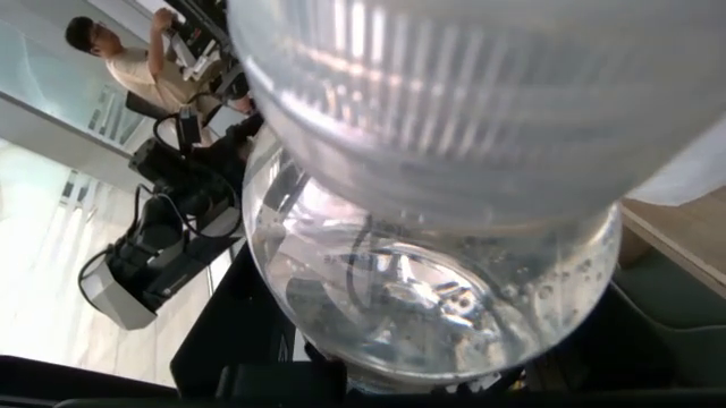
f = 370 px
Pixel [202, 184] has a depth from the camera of 50 cm.
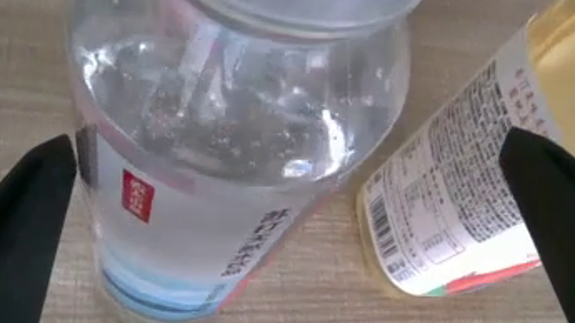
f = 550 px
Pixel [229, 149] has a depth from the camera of 7 cm.
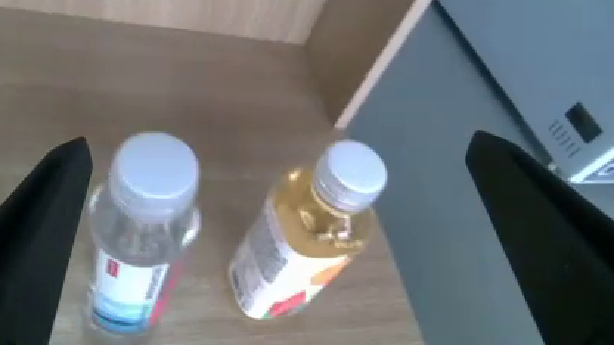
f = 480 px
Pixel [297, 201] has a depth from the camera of 30 cm.
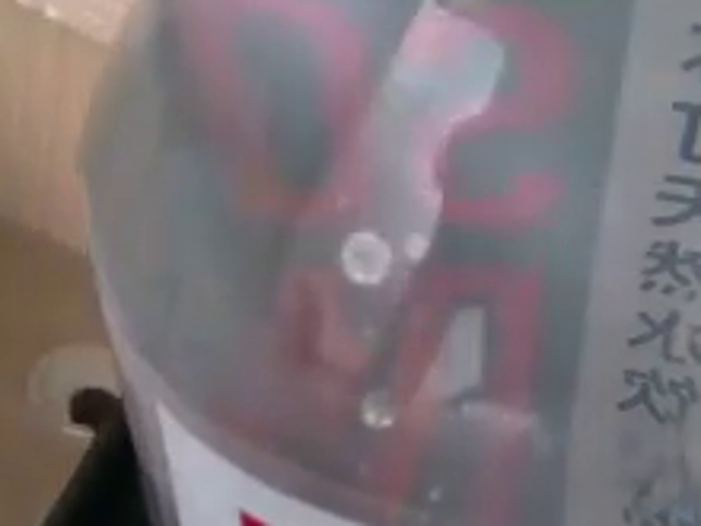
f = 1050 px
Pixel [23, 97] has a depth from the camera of 51 cm.
